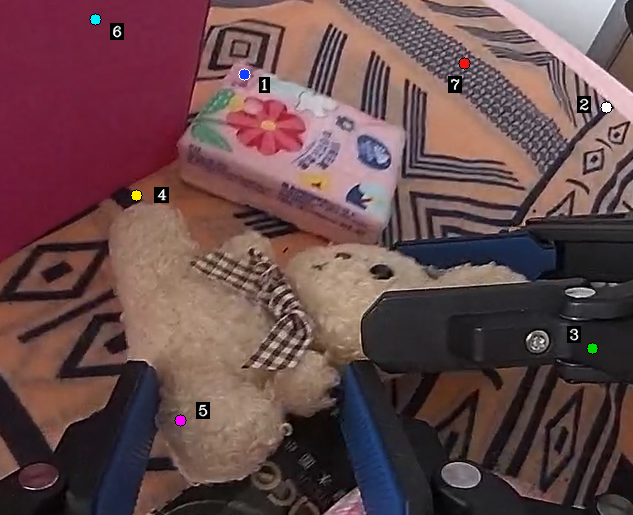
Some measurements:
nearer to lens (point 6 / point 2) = point 6
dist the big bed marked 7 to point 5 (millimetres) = 273
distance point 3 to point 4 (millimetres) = 147
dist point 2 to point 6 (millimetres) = 342
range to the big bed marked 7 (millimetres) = 300
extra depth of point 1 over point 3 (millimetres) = 95
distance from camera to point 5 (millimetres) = 107
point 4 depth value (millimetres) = 175
